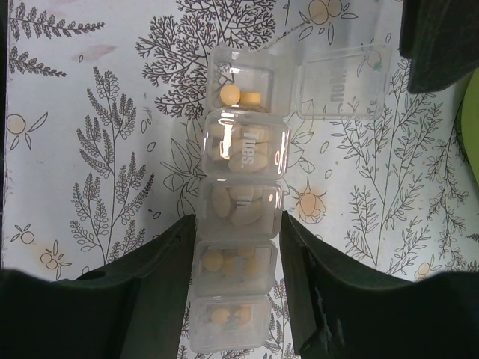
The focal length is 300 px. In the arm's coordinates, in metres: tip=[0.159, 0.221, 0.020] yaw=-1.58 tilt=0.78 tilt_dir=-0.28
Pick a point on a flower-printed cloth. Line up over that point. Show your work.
Flower-printed cloth: at (107, 75)
Where the gripper would land: (237, 220)
Gap right in the image ≈ -0.059 m
Gap up in the image ≈ 0.069 m
Image right, in the arm's axes = (cos(yaw), sin(yaw)) = (cos(-1.58), sin(-1.58)) = (-0.009, -1.000)
Image up, in the arm's axes = (-sin(yaw), cos(yaw)) = (1.000, -0.009)
Move = gap right × image right + gap up × image up = -0.059 × (-0.009, -1.000) + 0.069 × (1.000, -0.009) = (0.070, 0.058) m
Target = tip + move = (0.159, 0.221) + (0.070, 0.058) = (0.229, 0.279) m
Length of the move = √(0.070² + 0.058²) = 0.091 m
Lined up to begin with (within 0.02 m)? 0.091 ≥ 0.02, so no
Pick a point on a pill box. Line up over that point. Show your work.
Pill box: at (223, 323)
Where the gripper would land: (237, 220)
Gap right in the image ≈ -0.009 m
Gap up in the image ≈ -0.051 m
Image right, in the arm's axes = (cos(yaw), sin(yaw)) = (cos(-1.58), sin(-1.58)) = (-0.009, -1.000)
Image up, in the arm's axes = (-sin(yaw), cos(yaw)) = (1.000, -0.009)
Move = gap right × image right + gap up × image up = -0.009 × (-0.009, -1.000) + (-0.051) × (1.000, -0.009) = (-0.051, 0.009) m
Target = tip + move = (0.159, 0.221) + (-0.051, 0.009) = (0.108, 0.230) m
Length of the move = √((-0.051)² + 0.009²) = 0.052 m
Lined up to begin with (within 0.02 m)? 0.052 ≥ 0.02, so no
